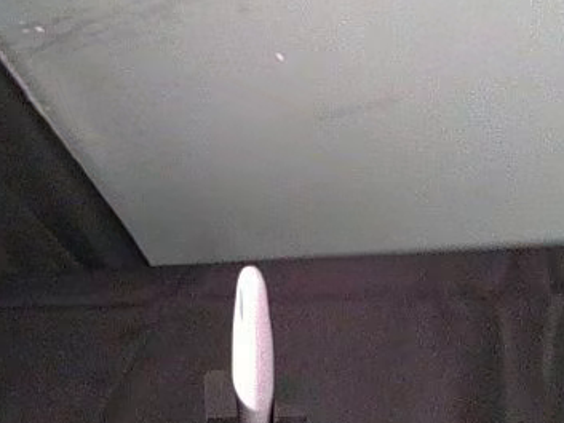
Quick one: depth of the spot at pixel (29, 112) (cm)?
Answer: 88.8
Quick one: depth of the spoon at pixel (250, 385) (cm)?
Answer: 15.3
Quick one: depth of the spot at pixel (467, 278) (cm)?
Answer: 39.6
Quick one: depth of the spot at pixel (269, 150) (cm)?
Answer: 83.7
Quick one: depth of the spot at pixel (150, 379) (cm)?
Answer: 45.4
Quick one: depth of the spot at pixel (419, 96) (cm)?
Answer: 71.1
